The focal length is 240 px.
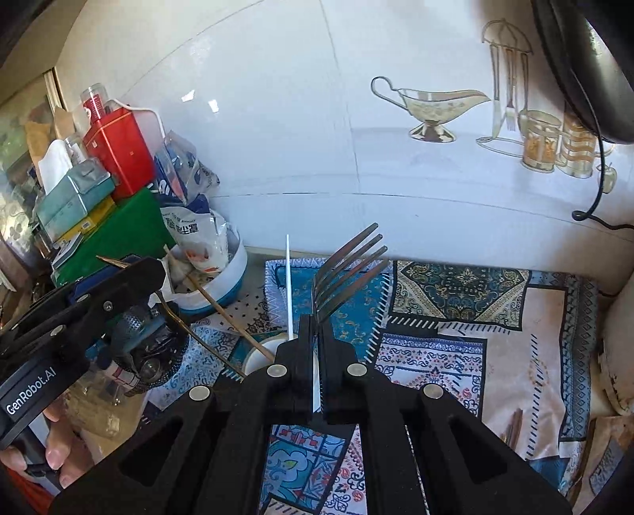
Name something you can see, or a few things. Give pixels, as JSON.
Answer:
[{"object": "fork", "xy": [337, 284]}]

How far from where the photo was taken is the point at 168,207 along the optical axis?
0.340 meters

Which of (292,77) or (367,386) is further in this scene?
(292,77)

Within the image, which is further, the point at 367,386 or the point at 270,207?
the point at 270,207

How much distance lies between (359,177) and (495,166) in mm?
182

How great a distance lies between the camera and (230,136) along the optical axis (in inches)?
12.92

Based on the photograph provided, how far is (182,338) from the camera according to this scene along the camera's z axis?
36.5 cm

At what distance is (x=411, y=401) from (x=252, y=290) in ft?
1.404

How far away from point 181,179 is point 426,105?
311 millimetres

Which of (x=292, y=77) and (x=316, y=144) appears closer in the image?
(x=292, y=77)

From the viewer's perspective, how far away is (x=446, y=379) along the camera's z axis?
0.273 metres

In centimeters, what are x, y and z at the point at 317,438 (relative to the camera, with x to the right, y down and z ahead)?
(1.1, 23.3, 26.1)

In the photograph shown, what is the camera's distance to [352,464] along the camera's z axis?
22.6cm

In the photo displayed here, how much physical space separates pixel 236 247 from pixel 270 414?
38.2 centimetres

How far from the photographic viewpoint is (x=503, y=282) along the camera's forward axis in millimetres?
299

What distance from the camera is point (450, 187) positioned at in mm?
263

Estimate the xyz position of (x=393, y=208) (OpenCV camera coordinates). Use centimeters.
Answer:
(11.6, -7.5, 32.2)

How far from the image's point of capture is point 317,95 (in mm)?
243
